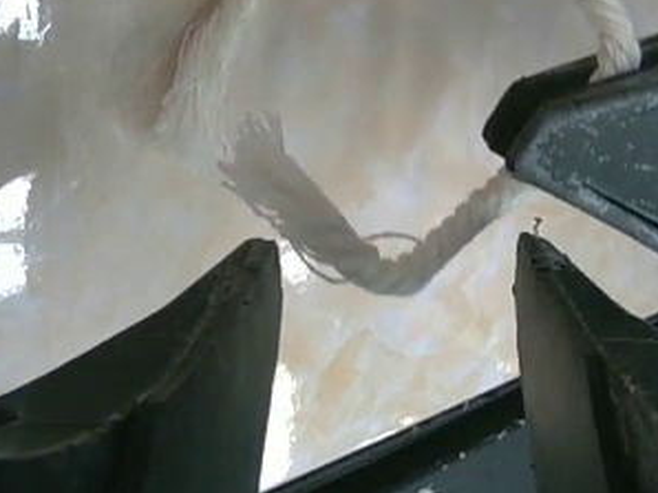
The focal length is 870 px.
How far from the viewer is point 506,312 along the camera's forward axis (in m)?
0.30

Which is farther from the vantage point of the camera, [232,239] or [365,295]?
[365,295]

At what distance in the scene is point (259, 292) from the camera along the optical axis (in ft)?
0.41

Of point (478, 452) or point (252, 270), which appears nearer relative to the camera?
point (252, 270)

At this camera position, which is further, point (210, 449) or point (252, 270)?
point (252, 270)

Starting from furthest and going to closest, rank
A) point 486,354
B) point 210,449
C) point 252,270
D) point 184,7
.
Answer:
point 486,354 → point 184,7 → point 252,270 → point 210,449

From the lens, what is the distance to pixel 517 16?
0.802ft

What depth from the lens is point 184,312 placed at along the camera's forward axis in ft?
0.36

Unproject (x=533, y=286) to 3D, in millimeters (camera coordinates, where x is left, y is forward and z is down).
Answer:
(-29, 121, 6)

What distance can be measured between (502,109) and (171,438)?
88mm

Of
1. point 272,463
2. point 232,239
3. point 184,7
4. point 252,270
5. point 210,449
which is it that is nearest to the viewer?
point 210,449

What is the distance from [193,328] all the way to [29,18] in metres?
0.08

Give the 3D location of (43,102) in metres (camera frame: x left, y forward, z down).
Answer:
(0.052, 0.158, -0.026)

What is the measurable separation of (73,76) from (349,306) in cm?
10.6

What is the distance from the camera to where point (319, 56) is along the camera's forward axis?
0.652 feet

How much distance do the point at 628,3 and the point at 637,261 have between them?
120 mm

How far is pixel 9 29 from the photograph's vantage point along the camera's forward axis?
149 millimetres

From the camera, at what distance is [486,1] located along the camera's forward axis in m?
0.23

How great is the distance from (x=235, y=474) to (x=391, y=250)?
138mm

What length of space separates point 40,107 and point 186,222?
1.70 inches

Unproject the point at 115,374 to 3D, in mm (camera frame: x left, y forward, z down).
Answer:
(21, 90, 13)

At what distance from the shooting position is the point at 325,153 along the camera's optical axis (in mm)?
211

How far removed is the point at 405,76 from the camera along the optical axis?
0.22 m
